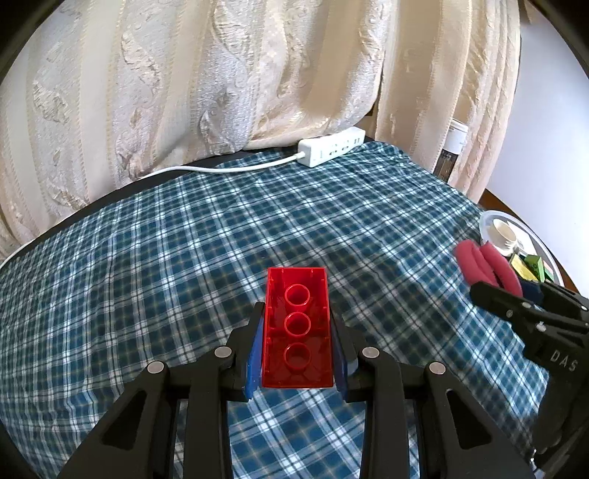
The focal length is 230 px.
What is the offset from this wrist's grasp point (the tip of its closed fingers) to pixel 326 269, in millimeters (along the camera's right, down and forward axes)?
(31, -15, 93)

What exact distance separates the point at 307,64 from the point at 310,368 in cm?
47.4

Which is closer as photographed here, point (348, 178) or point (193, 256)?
point (193, 256)

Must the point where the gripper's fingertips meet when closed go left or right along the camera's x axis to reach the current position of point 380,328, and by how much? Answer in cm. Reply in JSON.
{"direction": "right", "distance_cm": 7.4}

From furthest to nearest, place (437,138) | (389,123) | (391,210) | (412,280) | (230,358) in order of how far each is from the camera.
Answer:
(389,123) → (437,138) → (391,210) → (412,280) → (230,358)

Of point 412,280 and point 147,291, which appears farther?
point 412,280

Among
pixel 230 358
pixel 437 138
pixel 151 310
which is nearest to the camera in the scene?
pixel 230 358

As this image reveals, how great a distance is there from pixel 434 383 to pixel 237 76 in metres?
0.361

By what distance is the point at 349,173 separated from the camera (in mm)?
367

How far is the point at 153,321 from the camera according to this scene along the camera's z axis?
0.562 feet

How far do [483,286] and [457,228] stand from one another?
8.30 inches

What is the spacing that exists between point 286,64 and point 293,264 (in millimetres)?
352

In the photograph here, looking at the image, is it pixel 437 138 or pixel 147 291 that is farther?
pixel 437 138

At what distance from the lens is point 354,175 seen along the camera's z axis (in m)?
0.365

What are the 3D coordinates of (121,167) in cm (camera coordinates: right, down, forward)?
(-30.3, -14.3, 29.0)

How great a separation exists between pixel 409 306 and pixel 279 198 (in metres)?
0.213

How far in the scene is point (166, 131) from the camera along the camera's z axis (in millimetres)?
283

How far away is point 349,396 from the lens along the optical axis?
0.065 m

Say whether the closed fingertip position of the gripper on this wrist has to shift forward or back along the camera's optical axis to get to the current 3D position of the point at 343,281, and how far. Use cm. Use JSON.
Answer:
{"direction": "forward", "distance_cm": 8.4}

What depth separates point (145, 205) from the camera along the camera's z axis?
28.9 centimetres

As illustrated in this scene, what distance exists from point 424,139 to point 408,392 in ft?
2.031

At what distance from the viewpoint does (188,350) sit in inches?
6.22

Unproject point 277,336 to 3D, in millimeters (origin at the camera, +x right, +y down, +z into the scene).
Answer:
(-9, 42, 105)

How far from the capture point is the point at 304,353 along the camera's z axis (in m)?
0.100

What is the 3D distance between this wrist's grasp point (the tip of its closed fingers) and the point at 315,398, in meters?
0.075

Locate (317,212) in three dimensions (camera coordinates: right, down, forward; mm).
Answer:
(28, -48, 288)

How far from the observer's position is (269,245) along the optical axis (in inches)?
9.52
